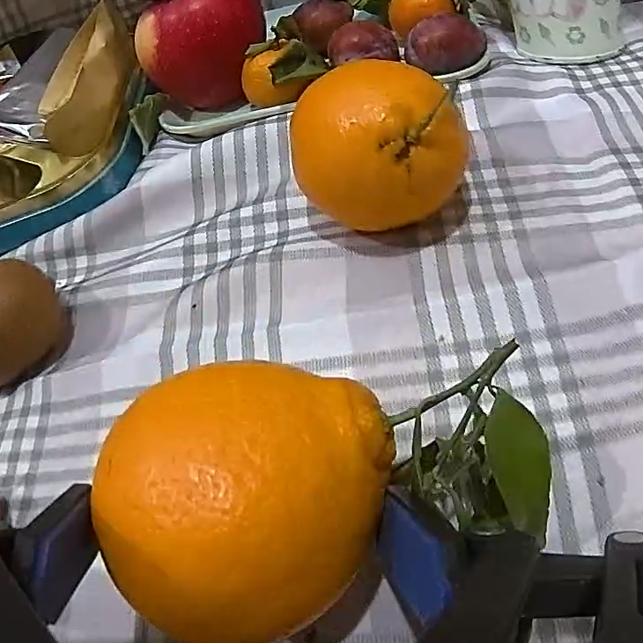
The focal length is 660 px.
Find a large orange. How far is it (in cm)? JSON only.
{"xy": [238, 481], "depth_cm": 11.4}
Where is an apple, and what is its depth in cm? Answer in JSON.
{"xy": [194, 35], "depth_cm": 32.1}
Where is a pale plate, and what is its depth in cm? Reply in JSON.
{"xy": [194, 123], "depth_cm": 36.2}
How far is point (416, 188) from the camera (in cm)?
22.1
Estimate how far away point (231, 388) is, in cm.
12.7
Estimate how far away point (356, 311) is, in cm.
24.0
